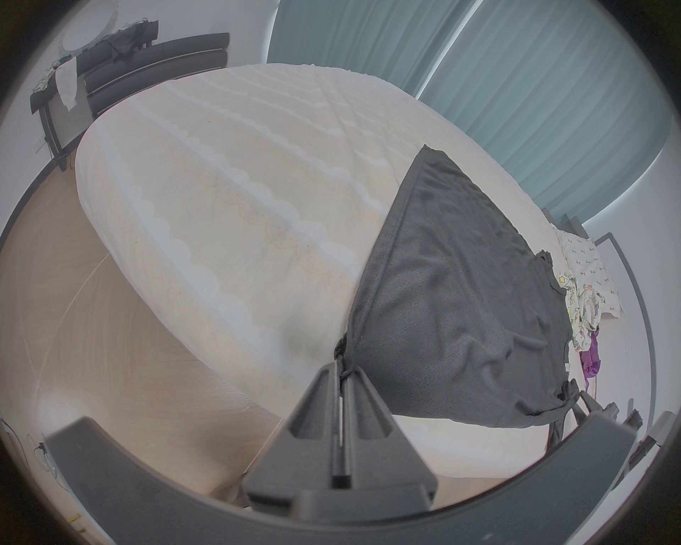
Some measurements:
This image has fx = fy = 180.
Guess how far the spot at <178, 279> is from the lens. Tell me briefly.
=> The spot at <178, 279> sits about 0.096 m away.
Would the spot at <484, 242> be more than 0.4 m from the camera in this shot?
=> no
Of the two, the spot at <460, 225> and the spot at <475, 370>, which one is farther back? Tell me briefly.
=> The spot at <460, 225> is farther.
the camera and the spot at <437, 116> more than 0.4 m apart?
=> yes
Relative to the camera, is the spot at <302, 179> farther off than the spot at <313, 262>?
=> yes
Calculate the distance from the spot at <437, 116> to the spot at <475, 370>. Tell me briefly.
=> I'd say 1.137 m.
